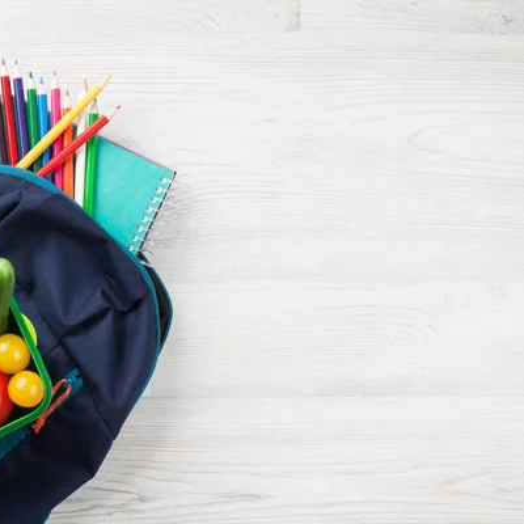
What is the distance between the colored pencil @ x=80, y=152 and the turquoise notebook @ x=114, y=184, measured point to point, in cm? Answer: 3 cm
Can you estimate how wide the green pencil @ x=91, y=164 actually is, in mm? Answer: 6 mm
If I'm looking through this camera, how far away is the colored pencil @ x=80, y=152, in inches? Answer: 33 in
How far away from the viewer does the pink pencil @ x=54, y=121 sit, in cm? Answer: 84 cm
